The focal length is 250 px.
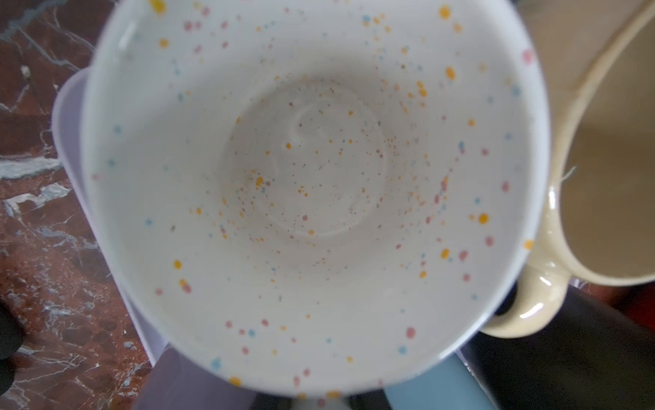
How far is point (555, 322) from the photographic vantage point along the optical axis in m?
0.12

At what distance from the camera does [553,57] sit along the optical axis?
0.07 m

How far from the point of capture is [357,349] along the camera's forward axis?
64 millimetres

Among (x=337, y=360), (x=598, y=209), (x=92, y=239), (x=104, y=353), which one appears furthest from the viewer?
(x=104, y=353)

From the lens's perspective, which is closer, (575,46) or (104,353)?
(575,46)

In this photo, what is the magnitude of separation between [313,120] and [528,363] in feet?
0.48

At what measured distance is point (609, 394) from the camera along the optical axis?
0.10 meters

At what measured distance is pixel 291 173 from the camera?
12.8cm

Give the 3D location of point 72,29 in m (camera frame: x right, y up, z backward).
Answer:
(-0.123, 0.079, -0.116)

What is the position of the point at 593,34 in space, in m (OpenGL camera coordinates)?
(0.064, 0.038, -0.061)

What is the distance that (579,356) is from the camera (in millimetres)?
108

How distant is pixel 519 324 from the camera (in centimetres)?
10.4

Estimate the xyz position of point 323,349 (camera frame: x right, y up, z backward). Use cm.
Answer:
(-0.1, -3.5, -6.6)

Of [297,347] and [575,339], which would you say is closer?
[297,347]

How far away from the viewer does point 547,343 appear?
0.12 meters

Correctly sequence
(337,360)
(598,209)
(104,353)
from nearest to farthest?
(337,360), (598,209), (104,353)

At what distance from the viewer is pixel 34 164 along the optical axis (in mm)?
133

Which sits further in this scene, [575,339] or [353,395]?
[575,339]

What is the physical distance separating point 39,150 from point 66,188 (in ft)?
0.07

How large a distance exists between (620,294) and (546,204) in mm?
251

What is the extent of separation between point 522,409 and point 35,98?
0.27 m

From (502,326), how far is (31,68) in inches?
9.67

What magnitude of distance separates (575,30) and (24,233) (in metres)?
0.26
